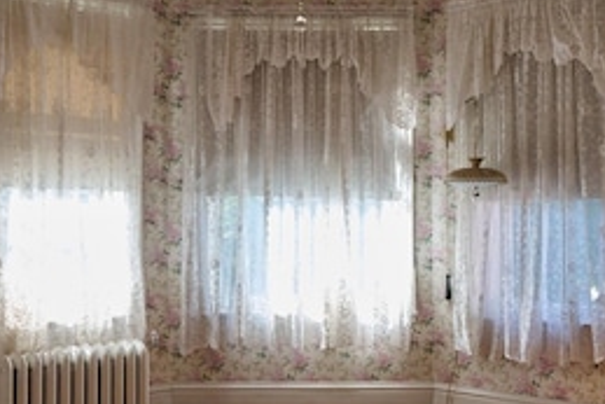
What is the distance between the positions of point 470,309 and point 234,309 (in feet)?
5.14

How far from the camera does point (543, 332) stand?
5.52 meters

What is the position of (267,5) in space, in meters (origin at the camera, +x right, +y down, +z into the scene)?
(-0.24, -1.36, 6.17)

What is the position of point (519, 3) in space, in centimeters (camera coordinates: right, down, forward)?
(138, -126, 565)

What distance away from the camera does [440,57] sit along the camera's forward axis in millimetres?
6092

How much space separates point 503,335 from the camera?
571 cm

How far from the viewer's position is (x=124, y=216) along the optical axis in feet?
19.0

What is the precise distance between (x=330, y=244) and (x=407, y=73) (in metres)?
1.27

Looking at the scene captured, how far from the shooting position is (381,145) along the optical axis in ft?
19.9

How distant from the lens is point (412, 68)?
6.06 metres

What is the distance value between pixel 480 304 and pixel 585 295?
27.1 inches

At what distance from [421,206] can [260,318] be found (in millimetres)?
1334

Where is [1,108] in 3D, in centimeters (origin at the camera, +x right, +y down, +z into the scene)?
(-177, -55, 530)

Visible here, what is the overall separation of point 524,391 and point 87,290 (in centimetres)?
284

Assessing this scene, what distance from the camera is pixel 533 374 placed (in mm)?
5733

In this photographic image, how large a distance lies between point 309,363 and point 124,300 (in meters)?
1.35

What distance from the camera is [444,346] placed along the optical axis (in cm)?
613

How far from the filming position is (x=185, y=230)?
19.8 ft
